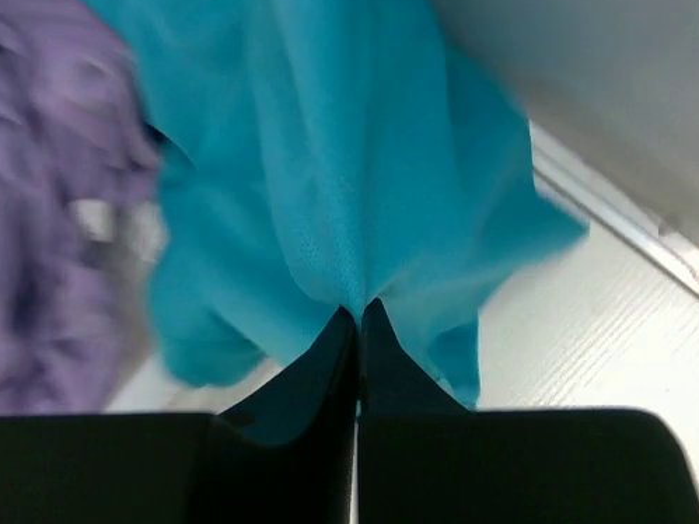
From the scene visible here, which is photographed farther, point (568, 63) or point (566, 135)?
point (566, 135)

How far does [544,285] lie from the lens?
12.25 inches

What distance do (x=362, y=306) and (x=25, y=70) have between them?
28.2 cm

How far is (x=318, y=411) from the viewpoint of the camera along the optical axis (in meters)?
0.079

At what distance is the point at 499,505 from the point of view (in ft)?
0.099

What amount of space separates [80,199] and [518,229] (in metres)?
0.240

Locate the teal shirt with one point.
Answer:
(335, 139)

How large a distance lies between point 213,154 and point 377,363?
0.543 feet

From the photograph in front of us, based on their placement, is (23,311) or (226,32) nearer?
(226,32)

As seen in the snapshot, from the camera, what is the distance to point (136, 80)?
245 millimetres

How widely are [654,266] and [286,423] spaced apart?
296 mm

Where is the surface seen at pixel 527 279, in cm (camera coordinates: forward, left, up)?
(31.2, -10.2, -1.0)

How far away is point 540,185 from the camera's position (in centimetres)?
31.8

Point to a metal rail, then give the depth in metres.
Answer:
(687,265), 0.304 metres

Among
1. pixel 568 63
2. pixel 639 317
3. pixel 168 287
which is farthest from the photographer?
pixel 639 317

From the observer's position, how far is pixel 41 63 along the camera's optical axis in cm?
31.7

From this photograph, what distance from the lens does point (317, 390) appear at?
8.8 cm

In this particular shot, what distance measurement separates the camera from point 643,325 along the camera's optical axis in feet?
1.001

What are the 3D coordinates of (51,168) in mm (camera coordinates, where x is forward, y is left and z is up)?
(312, 165, 52)
